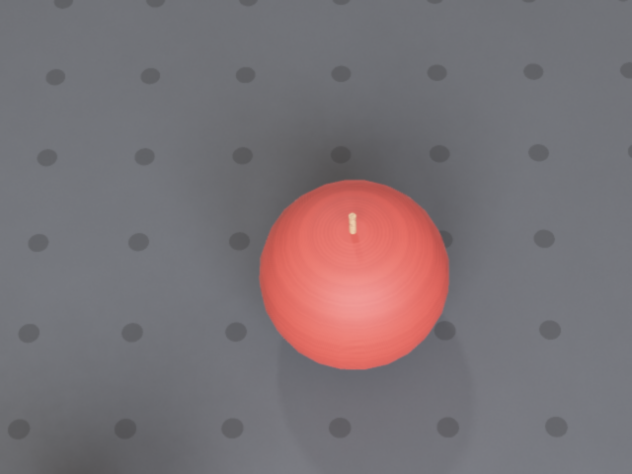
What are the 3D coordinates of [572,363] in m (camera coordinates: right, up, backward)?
(0.095, -0.047, -0.634)

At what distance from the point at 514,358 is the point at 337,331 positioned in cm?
8.1

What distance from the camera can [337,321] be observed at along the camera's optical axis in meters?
0.590

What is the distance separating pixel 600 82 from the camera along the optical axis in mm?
696

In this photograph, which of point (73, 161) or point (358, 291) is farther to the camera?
point (73, 161)

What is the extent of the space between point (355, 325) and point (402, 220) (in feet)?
0.134

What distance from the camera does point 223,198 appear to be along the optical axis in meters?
0.675

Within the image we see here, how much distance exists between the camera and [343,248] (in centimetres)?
59.0

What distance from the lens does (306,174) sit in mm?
679

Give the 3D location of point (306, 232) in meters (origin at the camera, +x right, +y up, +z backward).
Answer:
(-0.003, 0.002, -0.596)

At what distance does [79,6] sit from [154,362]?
172 millimetres

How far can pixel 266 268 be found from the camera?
0.607m

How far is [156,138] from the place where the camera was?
0.690 m

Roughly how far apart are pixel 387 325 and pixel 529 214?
10.2 cm

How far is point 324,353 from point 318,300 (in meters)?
0.023

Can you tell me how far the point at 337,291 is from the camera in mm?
587

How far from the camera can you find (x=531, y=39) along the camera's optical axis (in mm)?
708

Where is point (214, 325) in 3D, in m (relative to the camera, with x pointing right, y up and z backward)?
(-0.038, -0.033, -0.647)

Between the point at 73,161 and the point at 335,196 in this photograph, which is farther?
the point at 73,161

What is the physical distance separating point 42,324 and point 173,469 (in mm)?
79
